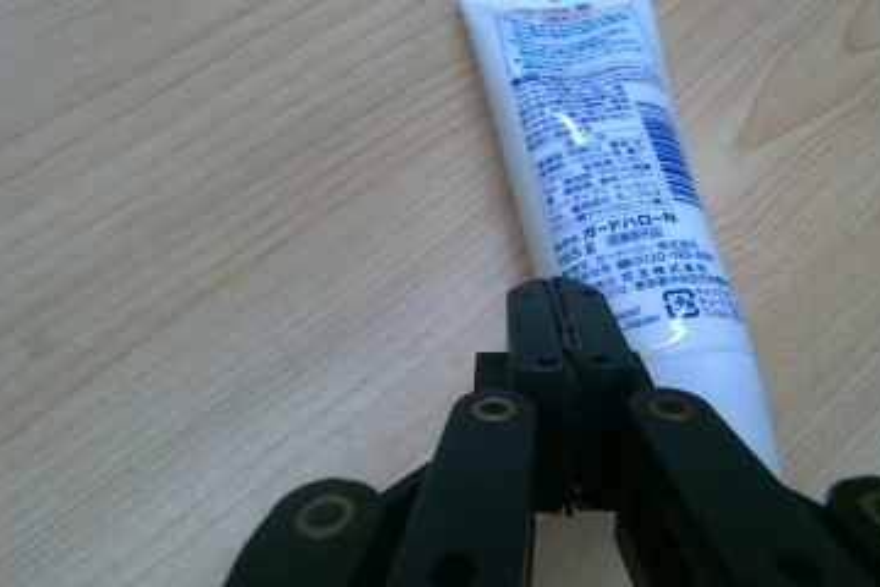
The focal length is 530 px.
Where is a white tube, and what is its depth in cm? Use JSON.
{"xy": [568, 55], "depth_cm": 14.1}
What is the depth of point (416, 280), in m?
0.140
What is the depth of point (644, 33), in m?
0.147
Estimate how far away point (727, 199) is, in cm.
15.2
